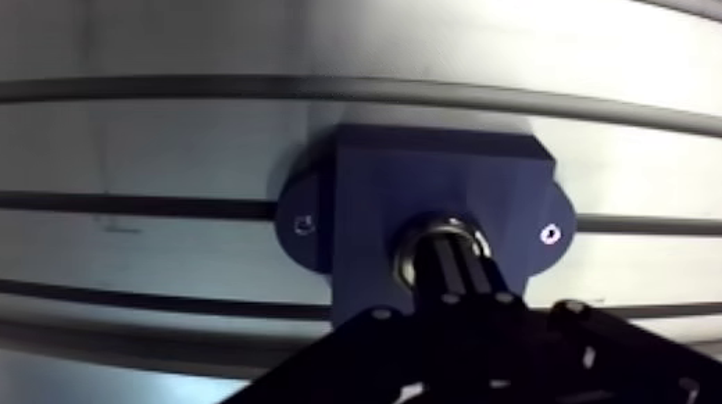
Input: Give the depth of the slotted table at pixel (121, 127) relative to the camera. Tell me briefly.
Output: About 189 millimeters.
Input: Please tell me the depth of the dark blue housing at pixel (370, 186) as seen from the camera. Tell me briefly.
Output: 177 millimeters or so.
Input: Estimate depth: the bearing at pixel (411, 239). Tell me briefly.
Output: The bearing at pixel (411, 239) sits about 180 millimeters away.
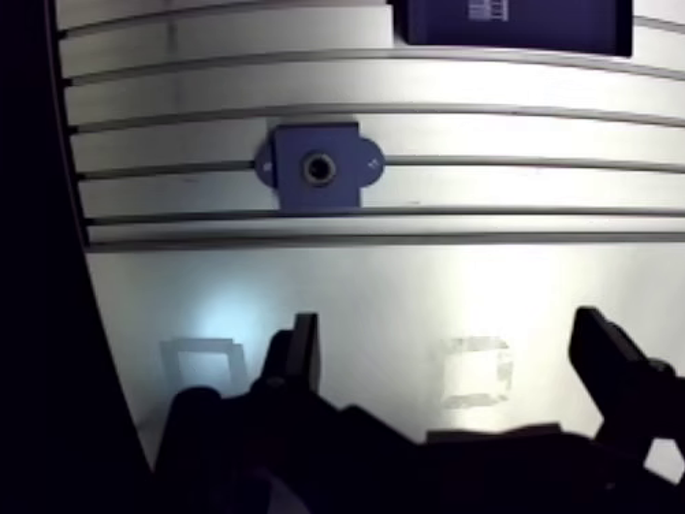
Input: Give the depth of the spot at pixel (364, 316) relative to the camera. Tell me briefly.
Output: About 537 millimeters.
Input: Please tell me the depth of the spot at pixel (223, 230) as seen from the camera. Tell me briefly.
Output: 516 millimeters or so.
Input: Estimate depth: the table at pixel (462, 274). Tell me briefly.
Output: The table at pixel (462, 274) sits about 516 millimeters away.
